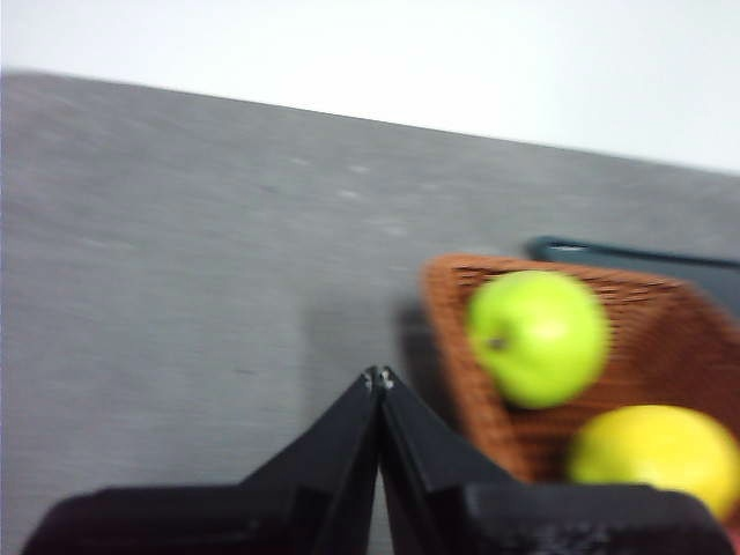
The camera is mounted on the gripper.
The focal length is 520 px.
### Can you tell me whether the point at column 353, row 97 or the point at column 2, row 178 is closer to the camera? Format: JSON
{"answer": "point at column 2, row 178"}

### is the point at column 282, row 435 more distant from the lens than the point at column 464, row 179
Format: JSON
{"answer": false}

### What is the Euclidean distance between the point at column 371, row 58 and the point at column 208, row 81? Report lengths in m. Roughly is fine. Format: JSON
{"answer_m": 0.21}

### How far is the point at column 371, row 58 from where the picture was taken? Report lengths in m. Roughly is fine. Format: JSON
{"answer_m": 0.68}

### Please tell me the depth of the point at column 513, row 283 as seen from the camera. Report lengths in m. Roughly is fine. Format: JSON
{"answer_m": 0.27}

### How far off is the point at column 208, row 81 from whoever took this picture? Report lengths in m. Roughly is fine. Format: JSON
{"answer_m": 0.66}

